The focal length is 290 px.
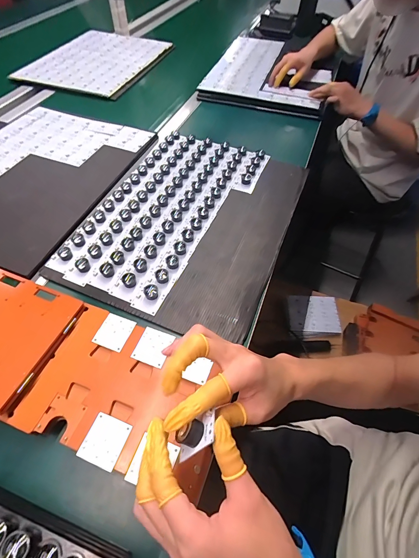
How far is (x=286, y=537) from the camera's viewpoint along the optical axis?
0.215 m

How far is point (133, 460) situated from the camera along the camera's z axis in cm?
31.5

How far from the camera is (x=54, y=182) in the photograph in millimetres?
628

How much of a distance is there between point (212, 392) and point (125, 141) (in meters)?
0.661

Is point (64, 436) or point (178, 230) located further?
point (178, 230)

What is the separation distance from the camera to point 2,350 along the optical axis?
36.3 cm

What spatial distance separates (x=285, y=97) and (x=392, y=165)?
0.396m

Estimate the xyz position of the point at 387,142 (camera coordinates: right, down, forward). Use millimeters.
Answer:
(521, -398, 874)

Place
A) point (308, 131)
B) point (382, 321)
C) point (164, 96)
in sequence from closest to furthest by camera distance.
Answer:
point (308, 131) → point (382, 321) → point (164, 96)

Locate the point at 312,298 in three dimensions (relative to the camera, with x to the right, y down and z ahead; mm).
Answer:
(376, 73, 1080)

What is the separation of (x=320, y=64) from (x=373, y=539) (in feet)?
4.088

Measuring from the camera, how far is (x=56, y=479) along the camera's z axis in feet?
1.096

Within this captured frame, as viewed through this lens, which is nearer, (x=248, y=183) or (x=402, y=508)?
(x=402, y=508)

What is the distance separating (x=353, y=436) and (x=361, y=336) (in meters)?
0.606

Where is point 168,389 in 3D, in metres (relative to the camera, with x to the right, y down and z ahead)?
(-0.035, 0.094, 0.246)

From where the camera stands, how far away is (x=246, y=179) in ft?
2.079

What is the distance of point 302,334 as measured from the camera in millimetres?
1006

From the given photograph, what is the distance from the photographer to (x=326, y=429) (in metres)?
0.487

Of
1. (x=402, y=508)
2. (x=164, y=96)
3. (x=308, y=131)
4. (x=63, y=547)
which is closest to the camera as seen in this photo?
(x=63, y=547)

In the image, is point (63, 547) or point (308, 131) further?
point (308, 131)

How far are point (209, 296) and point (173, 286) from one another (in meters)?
0.063

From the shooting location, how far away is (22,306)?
0.401 meters

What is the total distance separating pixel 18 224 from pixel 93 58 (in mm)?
742
